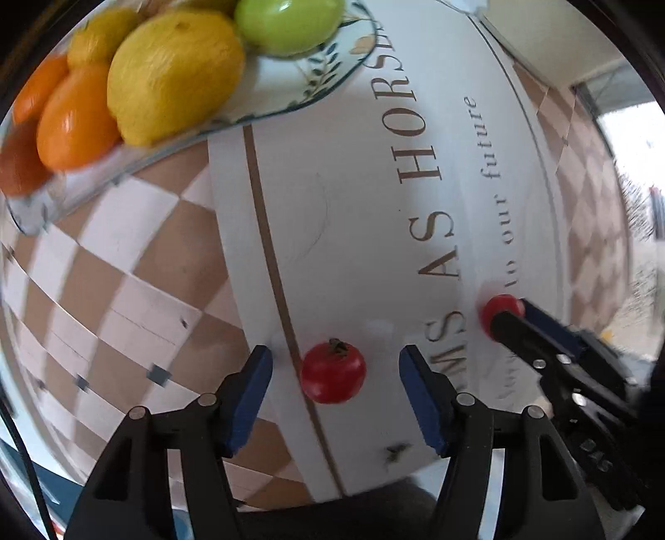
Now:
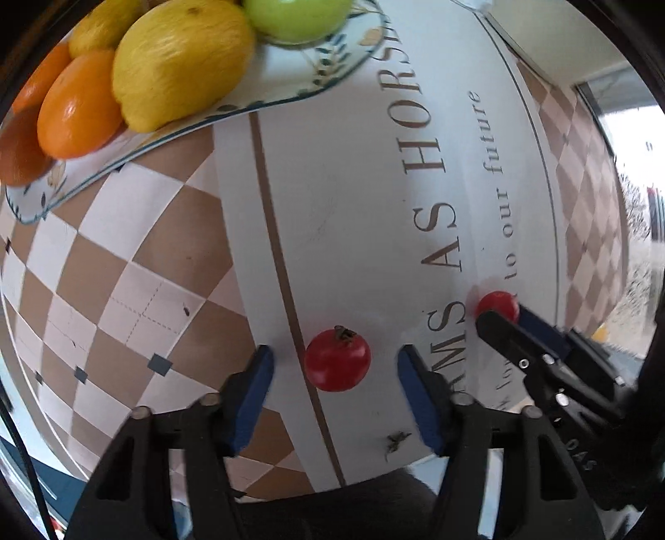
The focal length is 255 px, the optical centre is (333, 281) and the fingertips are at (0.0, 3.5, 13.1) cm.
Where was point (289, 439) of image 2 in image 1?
[287, 450]
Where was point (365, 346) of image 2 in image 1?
[360, 359]
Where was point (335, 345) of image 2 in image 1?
[330, 358]
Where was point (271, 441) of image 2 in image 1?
[269, 452]
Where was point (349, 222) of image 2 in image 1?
[343, 233]
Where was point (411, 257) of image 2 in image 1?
[408, 266]
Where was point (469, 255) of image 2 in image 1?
[467, 264]
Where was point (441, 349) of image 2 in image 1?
[440, 360]
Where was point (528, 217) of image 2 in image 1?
[528, 222]
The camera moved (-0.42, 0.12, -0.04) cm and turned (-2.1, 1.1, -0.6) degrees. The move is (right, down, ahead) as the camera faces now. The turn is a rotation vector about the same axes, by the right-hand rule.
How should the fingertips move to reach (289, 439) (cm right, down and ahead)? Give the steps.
Match in image 1: (287, 450)
Lens distortion: too large to triangulate
Estimated depth ≈ 12.5 cm
Right of the camera ≈ -2.6 cm
Down from the camera ≈ 9.1 cm
Offset = (right, down, depth) − fingertips = (-2.6, 9.1, 12.5) − (0.0, 3.5, 13.1) = (-2.6, 5.6, -0.6) cm
Is that point where the fingertips would close? no
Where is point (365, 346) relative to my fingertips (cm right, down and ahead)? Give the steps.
Match in image 1: (360, 359)
Lens distortion: too large to triangulate
Estimated depth ≈ 11.6 cm
Right of the camera = (x − centre x) × depth ÷ focal length = (365 − 333) × 11.6 ÷ 255 = 1.5 cm
Down from the camera = (y − centre y) × depth ÷ focal length = (346 − 281) × 11.6 ÷ 255 = 3.0 cm
Offset = (right, down, depth) − fingertips = (1.5, 3.0, 11.6) − (0.0, 3.5, 13.1) = (1.5, -0.5, -1.5) cm
Is that point where the fingertips would close? yes
